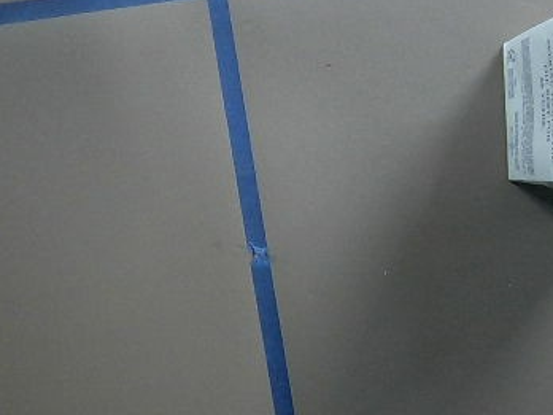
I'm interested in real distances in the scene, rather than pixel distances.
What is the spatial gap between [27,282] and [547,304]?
26.3 centimetres

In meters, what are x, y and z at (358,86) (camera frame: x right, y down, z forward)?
(0.041, -0.060, 0.368)

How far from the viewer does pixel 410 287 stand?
0.37m

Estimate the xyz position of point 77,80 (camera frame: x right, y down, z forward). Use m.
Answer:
(-0.096, -0.062, 0.365)

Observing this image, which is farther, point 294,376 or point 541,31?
point 294,376

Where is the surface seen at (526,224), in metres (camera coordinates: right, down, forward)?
(0.129, 0.009, 0.374)

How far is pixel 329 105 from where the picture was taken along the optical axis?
14.51 inches

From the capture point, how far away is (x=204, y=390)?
0.38m

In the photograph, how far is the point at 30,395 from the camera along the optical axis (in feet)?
1.23

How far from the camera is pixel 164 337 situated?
373mm

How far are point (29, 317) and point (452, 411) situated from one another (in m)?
0.22

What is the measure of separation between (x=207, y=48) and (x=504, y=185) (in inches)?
6.47

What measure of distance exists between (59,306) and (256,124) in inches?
5.20

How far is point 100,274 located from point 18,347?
5.4 cm

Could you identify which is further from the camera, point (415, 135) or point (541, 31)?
point (415, 135)

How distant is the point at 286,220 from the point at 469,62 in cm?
12.2

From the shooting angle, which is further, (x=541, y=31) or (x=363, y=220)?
(x=363, y=220)

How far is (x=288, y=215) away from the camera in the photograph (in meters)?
0.37

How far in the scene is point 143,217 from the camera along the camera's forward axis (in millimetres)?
370

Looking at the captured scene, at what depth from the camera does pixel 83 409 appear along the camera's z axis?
374mm

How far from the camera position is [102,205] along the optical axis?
0.37 m
